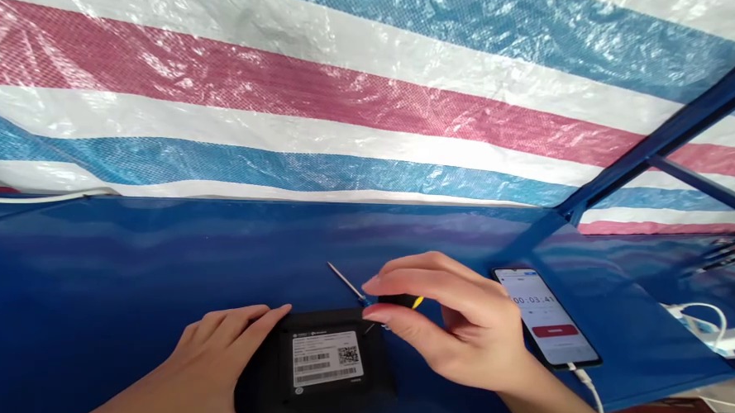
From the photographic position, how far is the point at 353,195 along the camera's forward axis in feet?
1.510

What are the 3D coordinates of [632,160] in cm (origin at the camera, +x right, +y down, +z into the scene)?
(44.1, -9.8, 44.2)

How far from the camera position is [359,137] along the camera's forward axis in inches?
15.88

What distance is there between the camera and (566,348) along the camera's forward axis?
0.247 m

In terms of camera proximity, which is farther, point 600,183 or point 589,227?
point 589,227

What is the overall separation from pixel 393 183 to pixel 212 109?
27.6 cm

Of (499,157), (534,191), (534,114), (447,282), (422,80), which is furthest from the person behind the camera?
(534,191)

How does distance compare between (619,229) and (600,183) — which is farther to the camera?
(619,229)

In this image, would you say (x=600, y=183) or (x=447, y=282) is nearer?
(x=447, y=282)

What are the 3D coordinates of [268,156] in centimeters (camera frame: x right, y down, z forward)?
(-13.2, -8.5, 37.8)

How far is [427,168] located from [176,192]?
383mm

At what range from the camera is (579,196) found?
0.511 m

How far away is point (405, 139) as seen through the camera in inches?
16.42

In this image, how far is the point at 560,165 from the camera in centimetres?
46.8

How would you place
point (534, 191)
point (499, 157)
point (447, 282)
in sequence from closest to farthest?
point (447, 282), point (499, 157), point (534, 191)

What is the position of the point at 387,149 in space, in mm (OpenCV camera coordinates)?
(32, -111, 425)

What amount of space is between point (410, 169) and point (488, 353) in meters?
0.385

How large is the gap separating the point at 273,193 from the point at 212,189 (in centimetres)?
8.2

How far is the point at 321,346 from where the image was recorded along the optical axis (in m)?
0.206

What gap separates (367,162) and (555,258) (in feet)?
1.775

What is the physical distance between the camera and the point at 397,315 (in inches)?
4.97

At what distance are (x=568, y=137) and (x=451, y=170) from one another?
7.36 inches

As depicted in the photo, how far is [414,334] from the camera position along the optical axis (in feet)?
0.401
